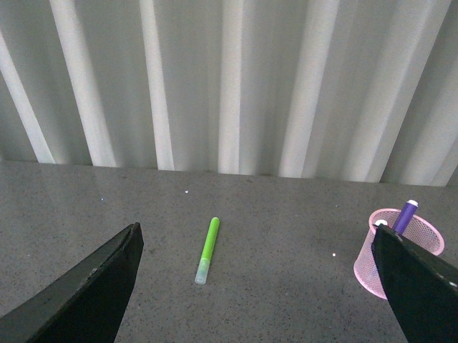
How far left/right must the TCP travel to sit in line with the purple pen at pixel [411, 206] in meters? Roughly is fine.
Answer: 0.19 m right
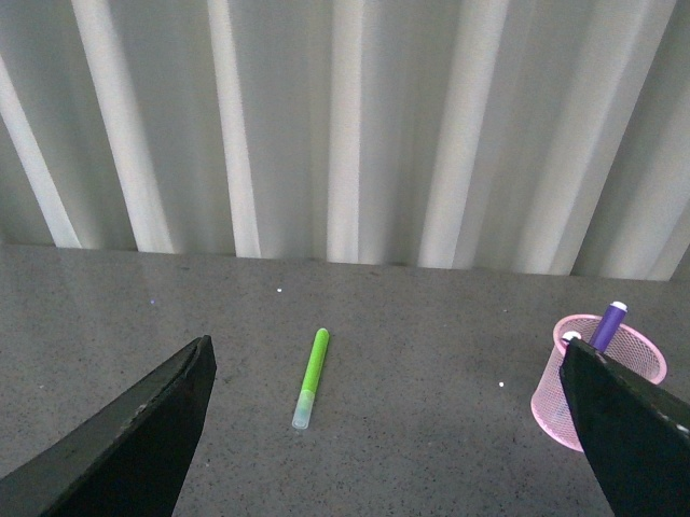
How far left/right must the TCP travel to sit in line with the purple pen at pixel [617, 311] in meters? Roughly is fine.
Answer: 0.18 m right
